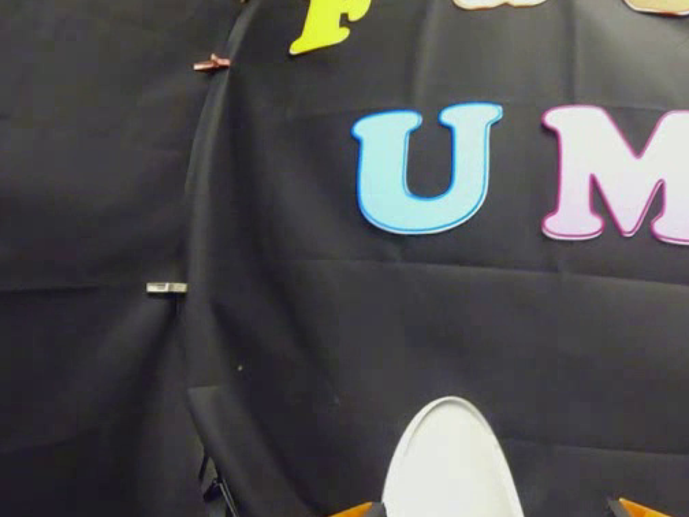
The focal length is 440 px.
I need the actual distance from point 457,101 to point 264,469, not the on-screen one. Around 124.6 centimetres, point to point.
Say the depth of point 264,469. I'd estimate 117.7 centimetres.
What depth does the camera see point 446,364 at? Its depth is about 91.6 centimetres.
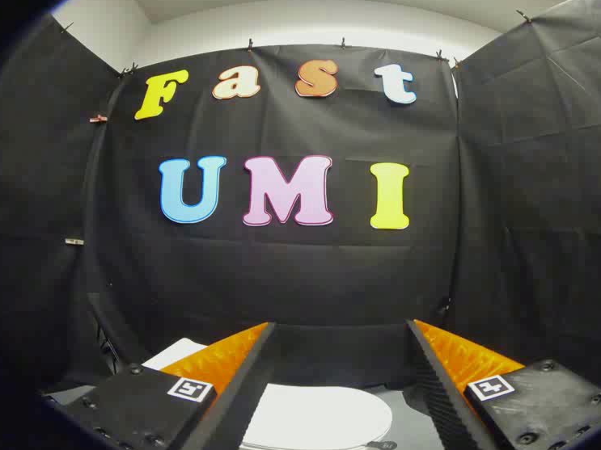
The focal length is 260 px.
I need the actual distance from point 206,216 to the plain white room wall at pixel 323,18, not the on-screen one. Around 148.9 centimetres, point to point.
Say the depth of point 208,315. I'd estimate 110.1 centimetres.
What depth does the camera see the plain white room wall at pixel 323,18 at? Its depth is about 109.7 centimetres.
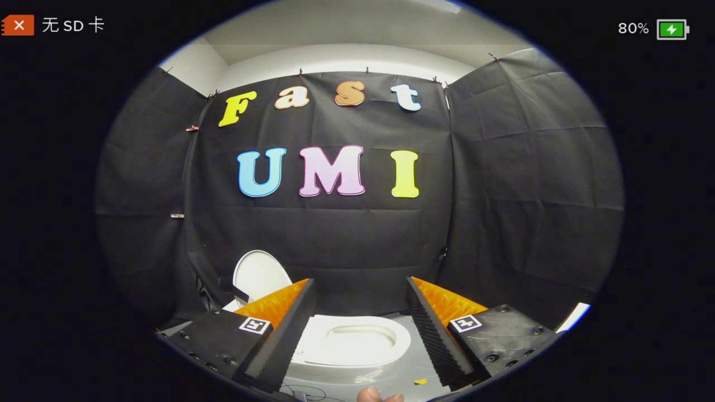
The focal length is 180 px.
I need the actual distance from point 454,194 to point 471,199, not the on-screen one. Around 14.8 centimetres, point to point.
Say the depth of point 471,199. I'd estimate 89.1 centimetres.
What depth does the camera see point 413,128 at? Its depth is about 101.8 centimetres.
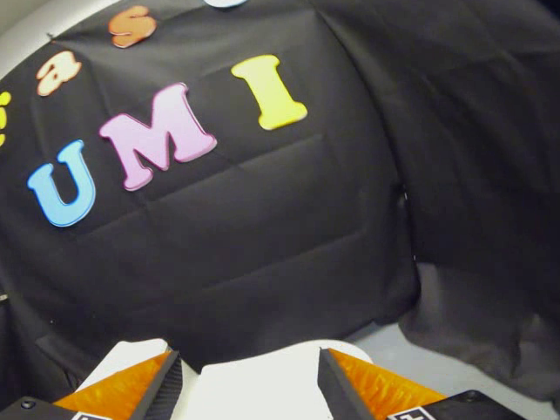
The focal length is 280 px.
I need the actual distance from point 446,369 to the black cloth wall at pixel 253,245, not the on-screen one. Around 106.9 centimetres, point to point.
Say the depth of point 273,213. I'd estimate 97.5 centimetres.
What depth does the camera see the black cloth wall at pixel 253,245 at? Its depth is about 98.9 centimetres.
